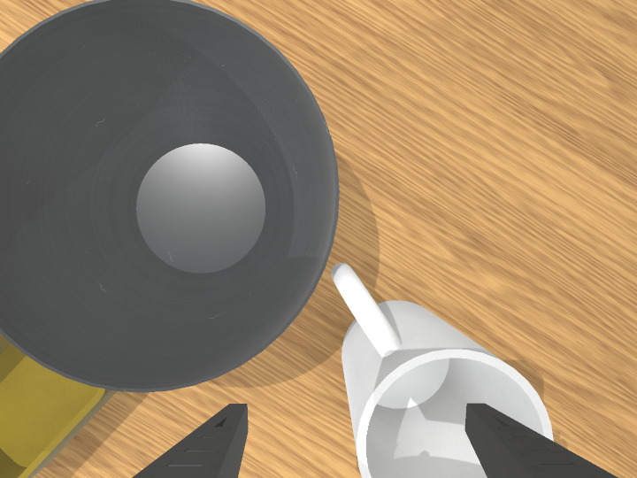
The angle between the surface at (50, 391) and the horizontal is 0 deg.
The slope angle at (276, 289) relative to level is 61 deg.
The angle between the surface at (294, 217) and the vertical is 35 deg.
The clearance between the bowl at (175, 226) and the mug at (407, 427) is 0.7 centimeters.
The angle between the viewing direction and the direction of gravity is 1 deg.
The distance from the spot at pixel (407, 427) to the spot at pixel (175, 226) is 17.2 centimeters.
